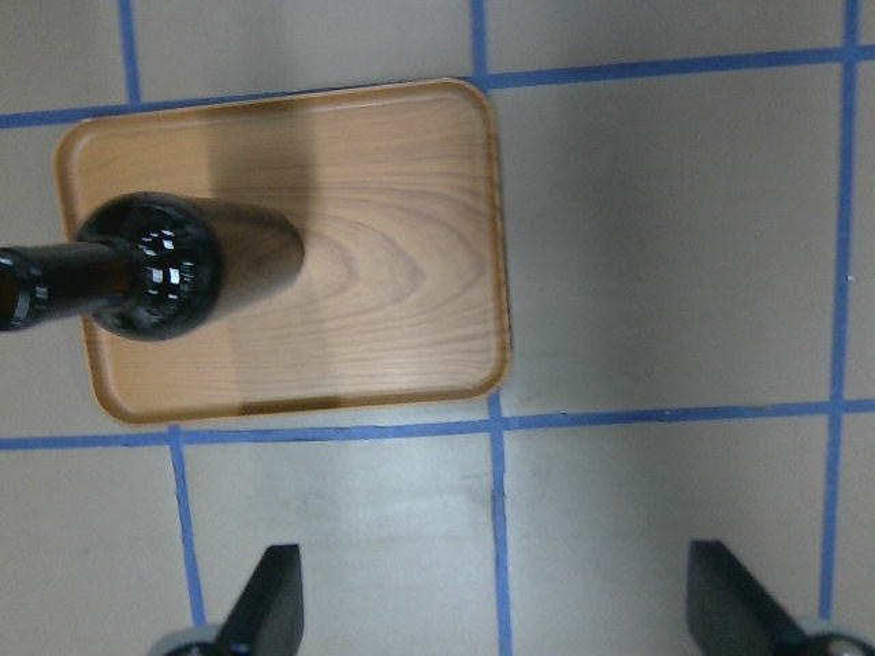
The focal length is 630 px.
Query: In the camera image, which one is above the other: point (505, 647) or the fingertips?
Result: The fingertips
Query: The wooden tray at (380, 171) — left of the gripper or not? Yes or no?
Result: Yes
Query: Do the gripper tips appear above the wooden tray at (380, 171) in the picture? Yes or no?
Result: No
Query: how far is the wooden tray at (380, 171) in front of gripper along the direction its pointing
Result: 0.295 meters
